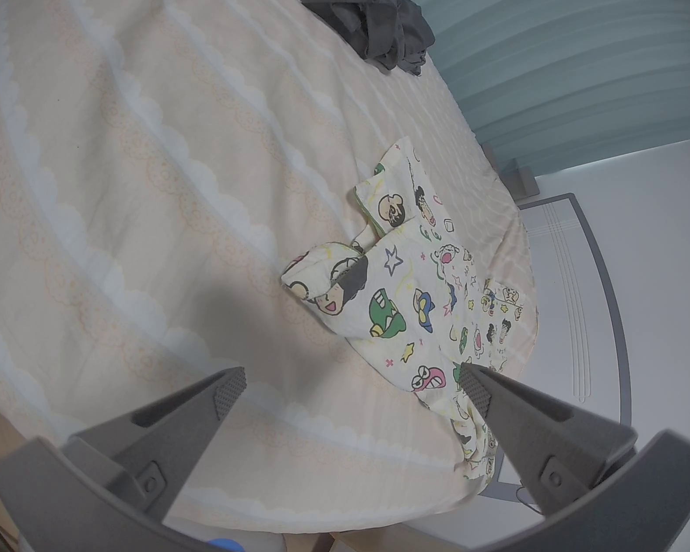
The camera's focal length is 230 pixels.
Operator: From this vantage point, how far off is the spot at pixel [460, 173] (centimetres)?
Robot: 53.5 centimetres, roughly.
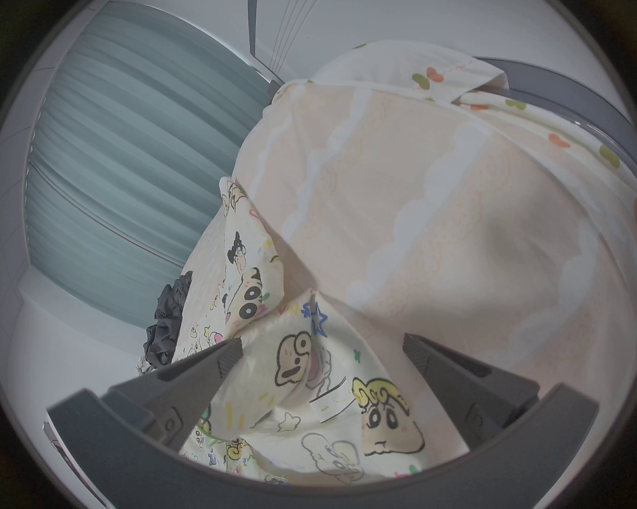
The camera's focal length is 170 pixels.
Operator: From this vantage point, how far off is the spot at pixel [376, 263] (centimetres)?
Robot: 9.3 centimetres, roughly.
